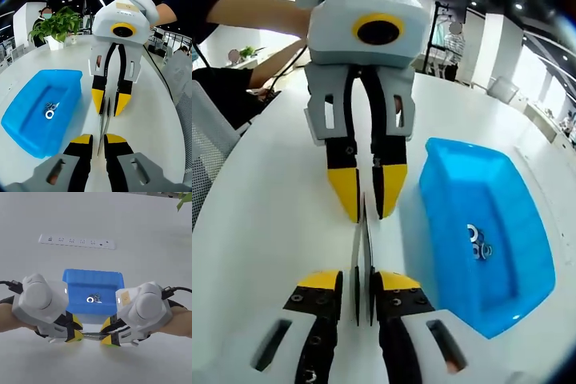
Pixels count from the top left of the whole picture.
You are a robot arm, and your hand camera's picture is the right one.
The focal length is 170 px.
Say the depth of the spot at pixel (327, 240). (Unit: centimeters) ~13.1 cm.
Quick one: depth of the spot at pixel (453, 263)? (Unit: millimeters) ~106 mm.
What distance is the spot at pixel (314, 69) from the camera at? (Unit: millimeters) ~90 mm.
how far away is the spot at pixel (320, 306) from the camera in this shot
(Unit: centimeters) ~5.9 cm.
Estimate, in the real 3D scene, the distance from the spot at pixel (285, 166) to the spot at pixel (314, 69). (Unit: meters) ~0.121 m.
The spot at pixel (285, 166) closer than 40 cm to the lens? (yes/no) Yes.
